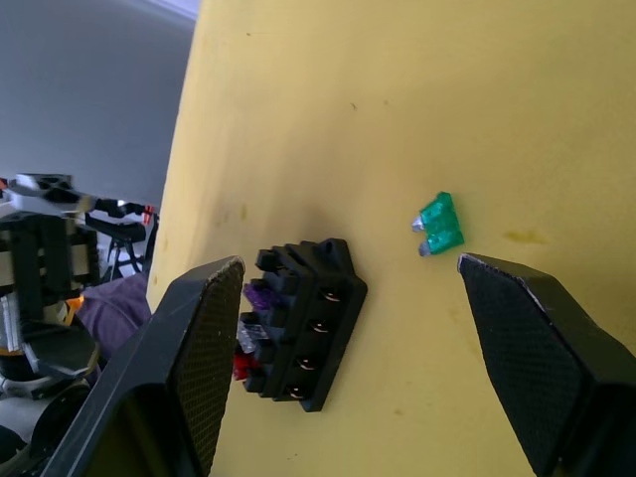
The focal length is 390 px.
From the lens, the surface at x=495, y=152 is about 4.5 in away.
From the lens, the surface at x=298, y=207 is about 8.6 in away.
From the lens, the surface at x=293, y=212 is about 8.8 in away.
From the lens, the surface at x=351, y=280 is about 6.2 in away.
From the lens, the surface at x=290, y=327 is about 6.2 in away.
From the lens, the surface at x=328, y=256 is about 6.9 in away.
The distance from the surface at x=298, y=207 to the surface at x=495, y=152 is 4.8 in.
